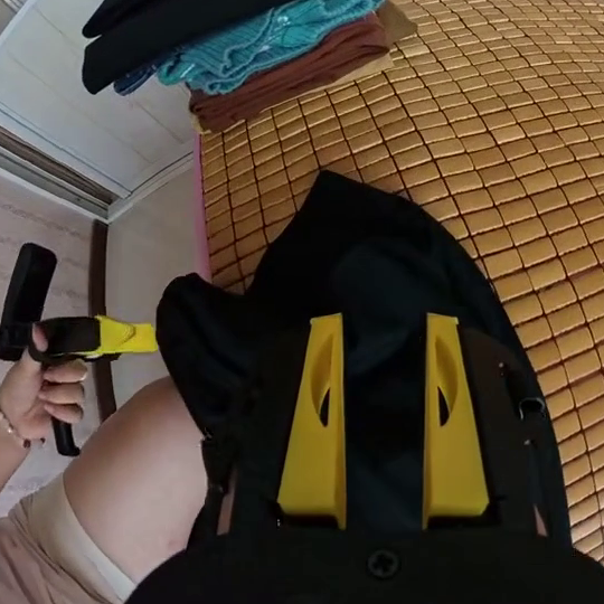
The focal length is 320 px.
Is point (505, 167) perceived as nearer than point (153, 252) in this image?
Yes

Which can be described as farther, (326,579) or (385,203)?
(385,203)

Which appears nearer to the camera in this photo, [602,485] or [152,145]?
[602,485]

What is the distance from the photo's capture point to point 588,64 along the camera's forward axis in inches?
8.68

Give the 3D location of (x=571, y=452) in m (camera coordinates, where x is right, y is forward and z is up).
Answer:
(0.217, 0.178, -0.128)

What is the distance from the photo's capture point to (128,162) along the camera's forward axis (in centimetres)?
103.9

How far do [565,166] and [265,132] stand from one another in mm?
338

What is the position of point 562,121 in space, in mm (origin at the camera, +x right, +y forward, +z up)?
(261, 227, 203)

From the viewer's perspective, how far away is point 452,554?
38 mm

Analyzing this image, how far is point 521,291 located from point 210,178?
0.366m

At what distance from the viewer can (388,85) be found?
12.28 inches

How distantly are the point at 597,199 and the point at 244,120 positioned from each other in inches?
16.57

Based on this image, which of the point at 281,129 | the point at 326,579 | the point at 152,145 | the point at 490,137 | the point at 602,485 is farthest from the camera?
the point at 152,145

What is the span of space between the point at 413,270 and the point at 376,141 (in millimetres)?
155

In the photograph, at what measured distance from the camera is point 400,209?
0.850 ft

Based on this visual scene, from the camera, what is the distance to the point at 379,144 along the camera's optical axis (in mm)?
298

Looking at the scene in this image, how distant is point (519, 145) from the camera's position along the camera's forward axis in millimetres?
242

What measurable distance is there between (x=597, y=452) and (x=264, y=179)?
43.0cm

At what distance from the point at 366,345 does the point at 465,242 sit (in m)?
0.125

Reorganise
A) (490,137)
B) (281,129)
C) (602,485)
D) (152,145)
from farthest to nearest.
(152,145)
(281,129)
(490,137)
(602,485)

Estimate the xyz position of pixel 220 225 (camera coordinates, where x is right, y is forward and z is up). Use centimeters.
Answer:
(-9.3, 35.1, 8.4)

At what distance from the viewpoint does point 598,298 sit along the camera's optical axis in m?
0.189

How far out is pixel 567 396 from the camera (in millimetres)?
188
